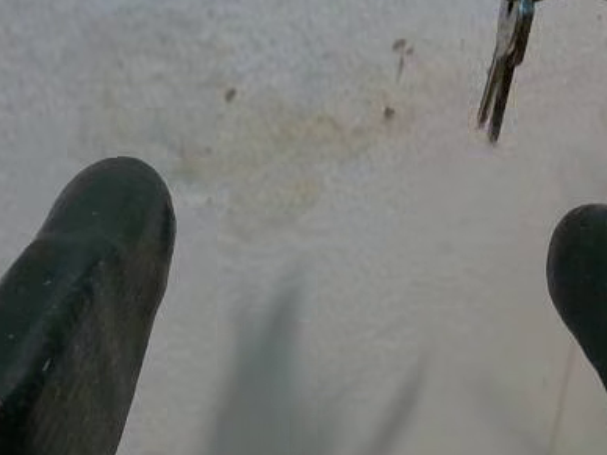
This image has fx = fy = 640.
pixel 119,74/pixel 606,227 closer to camera ... pixel 606,227
pixel 384,330/pixel 158,33 closer to camera ... pixel 158,33
pixel 19,82/pixel 585,294 closer to camera ... pixel 585,294
